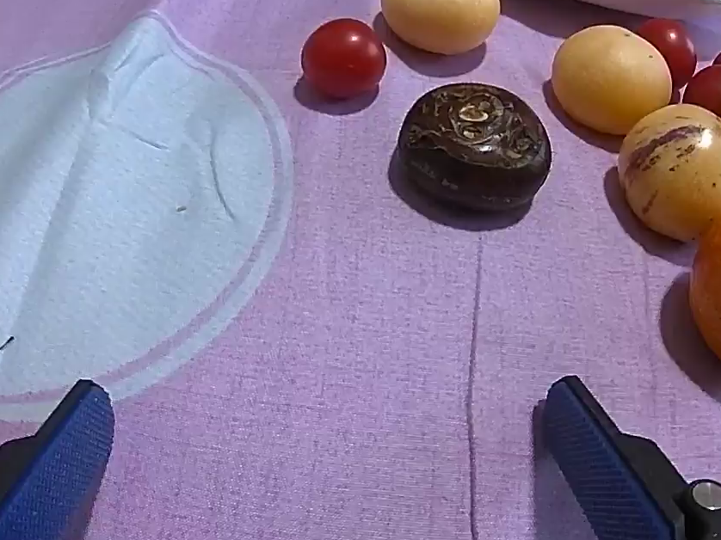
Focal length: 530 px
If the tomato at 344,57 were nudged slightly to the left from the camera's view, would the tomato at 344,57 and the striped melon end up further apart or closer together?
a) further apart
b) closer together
a)
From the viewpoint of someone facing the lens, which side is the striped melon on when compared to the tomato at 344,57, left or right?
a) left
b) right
a)
